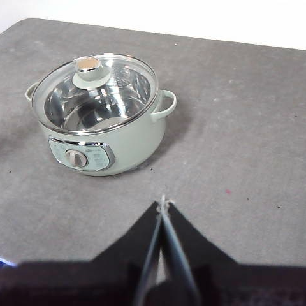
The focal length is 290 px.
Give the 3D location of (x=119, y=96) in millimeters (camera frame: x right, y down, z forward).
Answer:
(-72, -122, 626)

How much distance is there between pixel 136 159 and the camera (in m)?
0.547

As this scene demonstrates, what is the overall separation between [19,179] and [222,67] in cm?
56.8

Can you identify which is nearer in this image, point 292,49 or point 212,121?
point 212,121

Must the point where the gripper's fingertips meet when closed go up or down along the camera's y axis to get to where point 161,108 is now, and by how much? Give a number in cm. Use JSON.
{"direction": "up", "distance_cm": 10.9}

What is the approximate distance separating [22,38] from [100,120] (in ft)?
1.849

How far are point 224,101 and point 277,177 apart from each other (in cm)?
23.6

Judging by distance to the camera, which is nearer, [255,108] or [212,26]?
[255,108]

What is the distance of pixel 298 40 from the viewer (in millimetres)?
776

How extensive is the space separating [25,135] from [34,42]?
0.440 meters

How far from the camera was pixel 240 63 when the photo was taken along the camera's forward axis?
77.0 cm

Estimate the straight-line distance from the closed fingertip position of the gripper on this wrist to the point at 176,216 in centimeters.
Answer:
2.3

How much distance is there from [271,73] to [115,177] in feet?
1.573

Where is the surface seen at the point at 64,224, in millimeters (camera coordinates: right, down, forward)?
(-157, 128, 523)

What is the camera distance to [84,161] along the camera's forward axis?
0.508 m

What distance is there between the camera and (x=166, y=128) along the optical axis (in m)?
0.649

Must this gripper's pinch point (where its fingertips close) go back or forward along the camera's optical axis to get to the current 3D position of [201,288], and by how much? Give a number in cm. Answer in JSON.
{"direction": "back", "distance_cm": 6.8}

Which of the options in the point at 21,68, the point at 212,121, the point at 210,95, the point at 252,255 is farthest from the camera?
the point at 21,68

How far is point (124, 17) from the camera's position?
94.6cm

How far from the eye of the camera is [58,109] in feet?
1.918

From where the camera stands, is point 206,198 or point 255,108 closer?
point 206,198

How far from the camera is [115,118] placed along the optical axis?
651 mm

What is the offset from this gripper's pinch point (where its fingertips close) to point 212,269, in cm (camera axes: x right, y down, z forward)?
(0.6, -0.2, -7.5)

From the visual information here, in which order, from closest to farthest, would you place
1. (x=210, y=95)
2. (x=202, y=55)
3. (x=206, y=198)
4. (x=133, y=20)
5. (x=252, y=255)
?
1. (x=252, y=255)
2. (x=206, y=198)
3. (x=210, y=95)
4. (x=202, y=55)
5. (x=133, y=20)

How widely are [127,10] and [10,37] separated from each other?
1.353 feet

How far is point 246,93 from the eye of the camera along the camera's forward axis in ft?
2.265

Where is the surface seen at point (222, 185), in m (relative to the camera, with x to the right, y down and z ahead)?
(0.130, 0.061, 0.536)
